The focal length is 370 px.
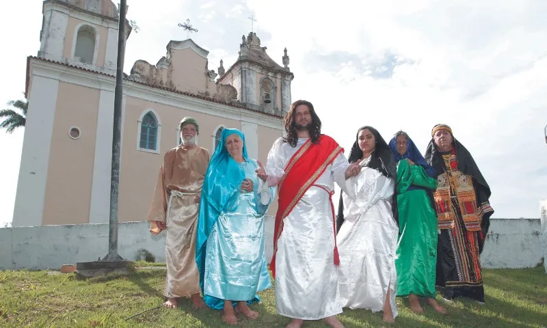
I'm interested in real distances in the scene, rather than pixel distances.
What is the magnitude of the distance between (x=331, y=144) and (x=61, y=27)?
14.0 metres

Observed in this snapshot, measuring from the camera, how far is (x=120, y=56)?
7.14m

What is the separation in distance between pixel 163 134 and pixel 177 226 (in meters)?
11.4

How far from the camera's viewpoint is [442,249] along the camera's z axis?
15.3 ft

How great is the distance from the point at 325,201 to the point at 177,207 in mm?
1783

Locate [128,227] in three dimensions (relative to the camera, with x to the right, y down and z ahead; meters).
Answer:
(-3.19, 1.41, 8.16)

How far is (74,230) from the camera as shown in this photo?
805cm

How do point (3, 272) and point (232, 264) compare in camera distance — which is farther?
point (3, 272)

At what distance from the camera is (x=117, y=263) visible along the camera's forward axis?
5.97 m

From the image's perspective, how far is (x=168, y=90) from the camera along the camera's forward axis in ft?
49.6

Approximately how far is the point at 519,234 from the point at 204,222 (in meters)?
9.42

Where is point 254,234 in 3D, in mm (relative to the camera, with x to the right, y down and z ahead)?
(-194, 706, 3689)

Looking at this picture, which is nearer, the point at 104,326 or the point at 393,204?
the point at 104,326

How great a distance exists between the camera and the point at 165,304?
3.89 m

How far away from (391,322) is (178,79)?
48.4 feet

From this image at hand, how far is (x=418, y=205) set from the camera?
4223 millimetres

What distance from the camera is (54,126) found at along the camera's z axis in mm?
12633

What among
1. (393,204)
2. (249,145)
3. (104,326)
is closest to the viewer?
(104,326)

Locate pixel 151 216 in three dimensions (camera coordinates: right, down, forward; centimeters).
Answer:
(-141, 61, 426)

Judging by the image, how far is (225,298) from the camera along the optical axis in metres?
3.45

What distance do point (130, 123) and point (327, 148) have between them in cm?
1219

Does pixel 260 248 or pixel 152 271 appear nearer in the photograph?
pixel 260 248

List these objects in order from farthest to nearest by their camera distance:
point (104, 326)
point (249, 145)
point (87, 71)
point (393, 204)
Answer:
point (249, 145) > point (87, 71) > point (393, 204) > point (104, 326)
